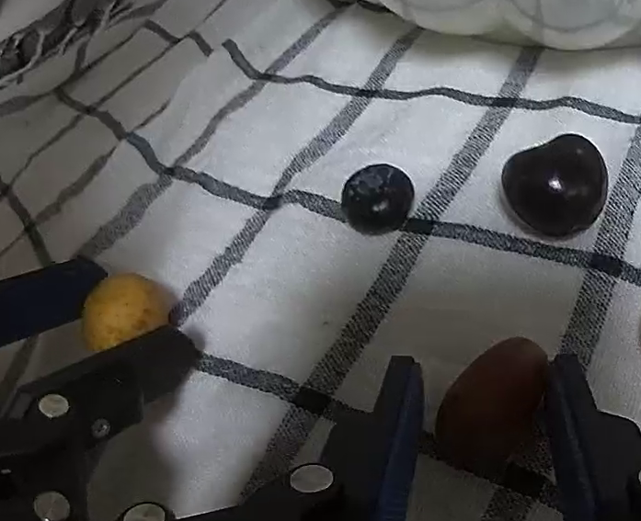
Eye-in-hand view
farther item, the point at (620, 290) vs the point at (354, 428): The point at (620, 290)
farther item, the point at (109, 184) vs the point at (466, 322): The point at (109, 184)
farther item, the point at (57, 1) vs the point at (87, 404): The point at (57, 1)
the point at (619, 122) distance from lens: 164mm
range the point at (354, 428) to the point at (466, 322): 55mm
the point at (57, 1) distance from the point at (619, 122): 469mm
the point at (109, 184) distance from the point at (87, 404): 123mm
